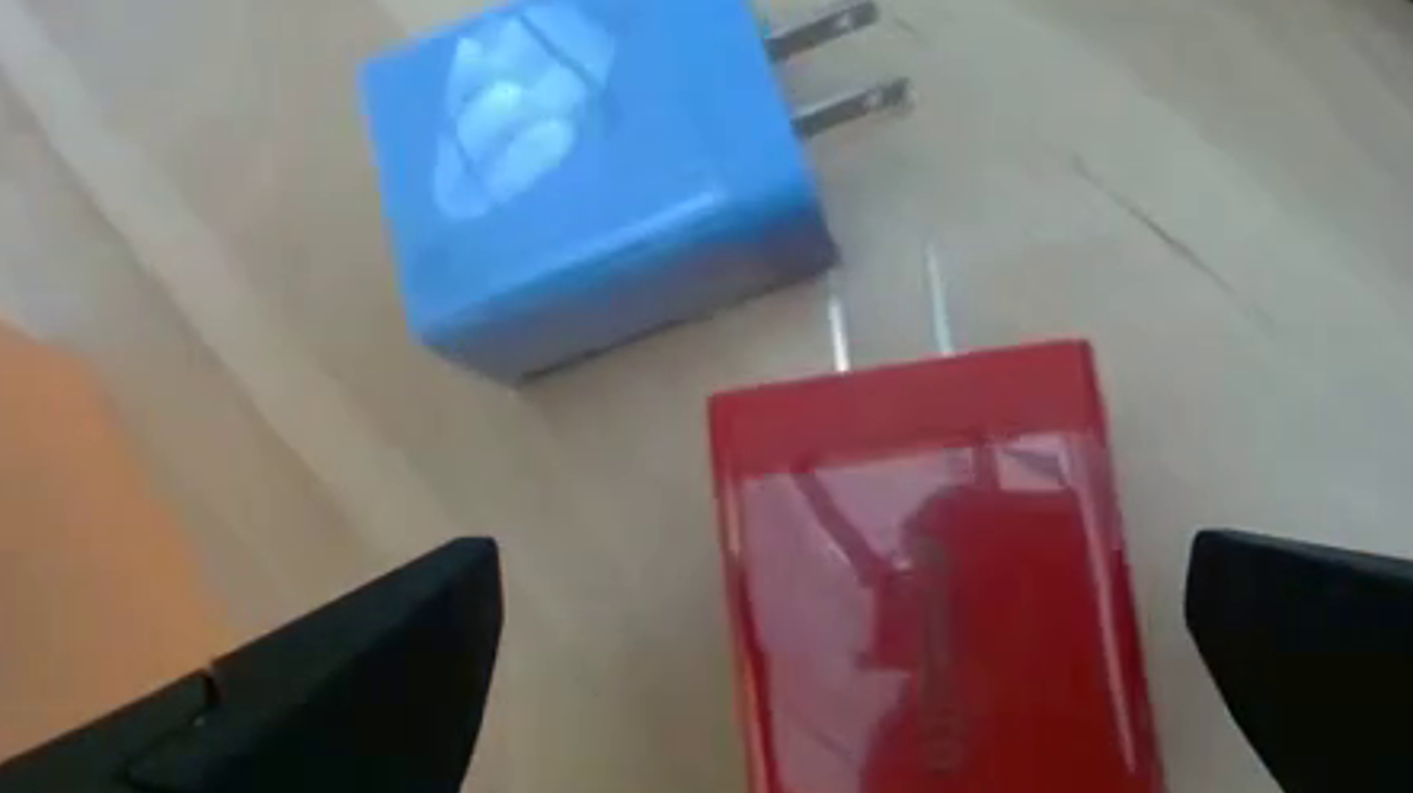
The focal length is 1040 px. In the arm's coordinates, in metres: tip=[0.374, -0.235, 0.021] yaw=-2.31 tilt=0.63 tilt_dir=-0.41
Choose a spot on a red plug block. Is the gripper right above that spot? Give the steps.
Red plug block: pixel (941, 602)
Going straight down, the gripper lands at: (865, 587)
Offset right in the image ≈ 0.008 m
Offset up in the image ≈ -0.002 m
Image right, in the arm's axes = (cos(yaw), sin(yaw)) = (cos(-2.31), sin(-2.31)) = (-0.674, -0.739)
Image up, in the arm's axes = (-sin(yaw), cos(yaw)) = (0.739, -0.674)
Move = offset right · image right + offset up · image up = 0.008 · (-0.674, -0.739) + (-0.002) · (0.739, -0.674) = (-0.007, -0.005) m
Goal = tip + move = (0.374, -0.235) + (-0.007, -0.005) = (0.367, -0.240) m
Distance to move = √((-0.007)² + (-0.005)²) = 0.009 m
Lined up (within 0.02 m)? 0.009 < 0.02, so yes
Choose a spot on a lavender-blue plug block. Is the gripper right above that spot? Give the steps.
Lavender-blue plug block: pixel (593, 139)
Going straight down, the gripper lands at: (865, 587)
Offset right in the image ≈ -0.033 m
Offset up in the image ≈ 0.057 m
Image right, in the arm's axes = (cos(yaw), sin(yaw)) = (cos(-2.31), sin(-2.31)) = (-0.674, -0.739)
Image up, in the arm's axes = (-sin(yaw), cos(yaw)) = (0.739, -0.674)
Move = offset right · image right + offset up · image up = -0.033 · (-0.674, -0.739) + 0.057 · (0.739, -0.674) = (0.064, -0.014) m
Goal = tip + move = (0.374, -0.235) + (0.064, -0.014) = (0.438, -0.249) m
Distance to move = √(0.064² + (-0.014)²) = 0.066 m
Lined up (within 0.02 m)? 0.066 ≥ 0.02, so no
